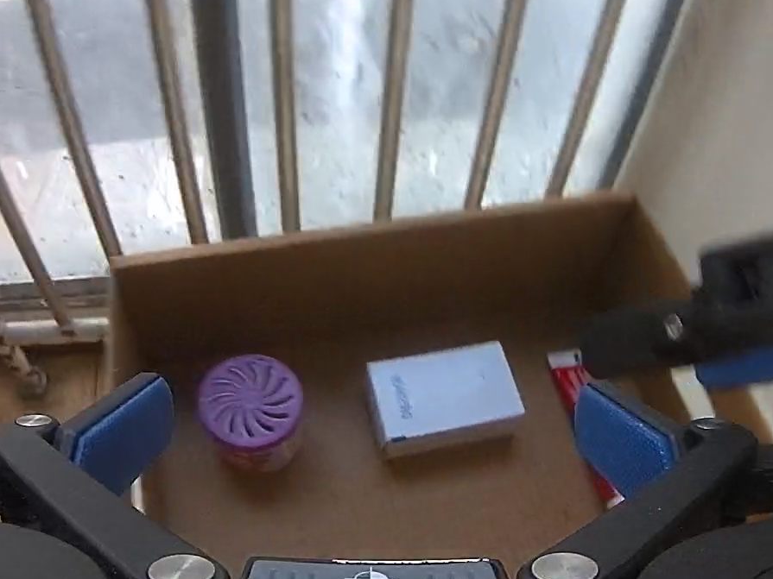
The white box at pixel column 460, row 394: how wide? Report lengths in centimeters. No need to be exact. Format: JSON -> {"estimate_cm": 6}
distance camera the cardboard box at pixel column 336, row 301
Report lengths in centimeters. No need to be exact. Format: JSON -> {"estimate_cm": 44}
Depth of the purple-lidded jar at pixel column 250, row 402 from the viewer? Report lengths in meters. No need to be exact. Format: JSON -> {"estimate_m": 0.37}
